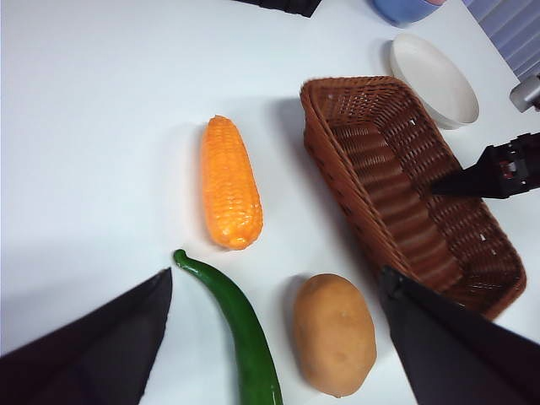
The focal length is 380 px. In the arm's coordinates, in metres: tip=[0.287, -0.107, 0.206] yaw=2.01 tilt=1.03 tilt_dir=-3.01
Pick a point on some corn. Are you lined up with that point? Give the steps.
Corn: at (229, 181)
Going straight down, the gripper lands at: (155, 376)
Gap right in the picture ≈ 0.026 m
Gap up in the picture ≈ 0.146 m
Picture right, in the arm's axes = (cos(yaw), sin(yaw)) = (cos(2.01), sin(2.01)) = (-0.425, 0.905)
Picture up, in the arm's axes = (-sin(yaw), cos(yaw)) = (-0.905, -0.425)
Move = gap right * picture right + gap up * picture up = 0.026 * (-0.425, 0.905) + 0.146 * (-0.905, -0.425) = (-0.143, -0.039) m
New position = tip + move = (0.287, -0.107) + (-0.143, -0.039) = (0.144, -0.146) m
Distance to move = sqrt((-0.143)^2 + (-0.039)^2) = 0.148 m
Lined up (within 0.02 m)? 0.148 >= 0.02, so no
